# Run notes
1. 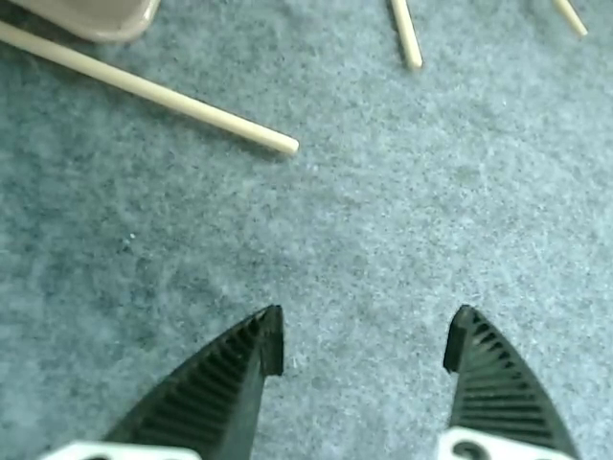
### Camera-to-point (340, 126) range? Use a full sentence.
From the look of it, point (340, 126) is 0.193 m from the camera.

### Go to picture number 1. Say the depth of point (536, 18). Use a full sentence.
Point (536, 18) is at a depth of 0.240 m.

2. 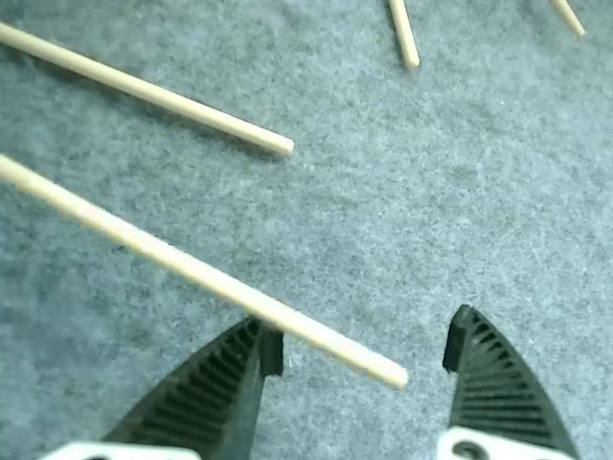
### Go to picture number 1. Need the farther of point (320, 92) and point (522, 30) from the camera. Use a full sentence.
Depth comparison of point (320, 92) and point (522, 30): the farther is point (522, 30).

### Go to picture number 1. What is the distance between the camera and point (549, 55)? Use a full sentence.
Looking through the camera, point (549, 55) is about 0.236 m away.

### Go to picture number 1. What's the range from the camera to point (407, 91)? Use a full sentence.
Relative to the camera, point (407, 91) sits at a depth of 0.206 m.

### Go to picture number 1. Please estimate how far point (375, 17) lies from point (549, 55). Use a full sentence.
The vector from point (375, 17) to point (549, 55) has a length of 0.101 m.

